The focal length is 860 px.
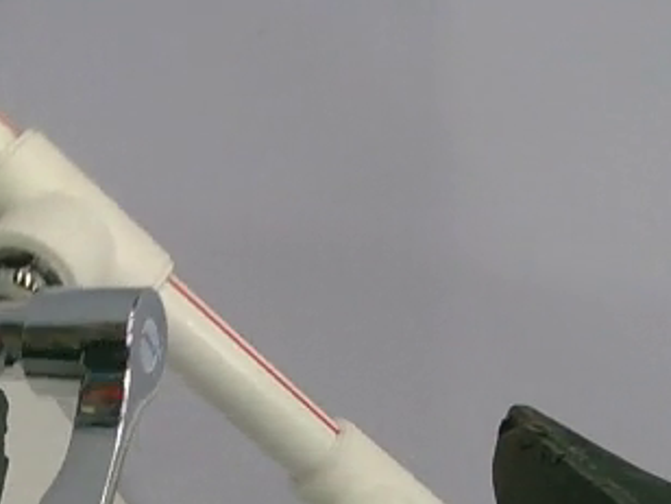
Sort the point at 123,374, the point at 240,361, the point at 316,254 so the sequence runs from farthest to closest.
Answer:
the point at 316,254
the point at 240,361
the point at 123,374

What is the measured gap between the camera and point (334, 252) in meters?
0.719

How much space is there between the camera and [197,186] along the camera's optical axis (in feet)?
2.470

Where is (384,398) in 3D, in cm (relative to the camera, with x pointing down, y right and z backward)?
(12.2, 4.0, -71.3)

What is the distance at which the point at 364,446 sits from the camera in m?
0.305

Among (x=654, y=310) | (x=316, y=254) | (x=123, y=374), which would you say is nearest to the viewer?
(x=123, y=374)

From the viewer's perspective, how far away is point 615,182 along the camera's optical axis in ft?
2.132

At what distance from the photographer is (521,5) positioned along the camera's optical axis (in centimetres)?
66.2

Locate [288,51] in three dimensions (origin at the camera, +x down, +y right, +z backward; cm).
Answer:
(-16.6, -4.0, -72.1)

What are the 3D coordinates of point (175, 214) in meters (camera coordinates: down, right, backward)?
(-0.033, -0.144, -0.762)

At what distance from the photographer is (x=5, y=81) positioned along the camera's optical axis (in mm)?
809

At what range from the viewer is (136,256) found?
0.271 metres

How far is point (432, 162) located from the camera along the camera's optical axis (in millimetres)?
690

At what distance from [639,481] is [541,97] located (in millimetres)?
587

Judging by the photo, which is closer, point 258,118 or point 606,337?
point 606,337

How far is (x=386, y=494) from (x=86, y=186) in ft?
0.479

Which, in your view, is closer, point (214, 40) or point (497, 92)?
point (497, 92)

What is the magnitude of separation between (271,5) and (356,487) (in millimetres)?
518

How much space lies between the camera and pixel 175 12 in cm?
75.0

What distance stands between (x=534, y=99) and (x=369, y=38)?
13.9cm

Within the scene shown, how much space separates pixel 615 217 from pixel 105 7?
0.473 metres

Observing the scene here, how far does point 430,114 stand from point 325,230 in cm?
12.6

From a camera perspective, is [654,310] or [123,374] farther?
[654,310]
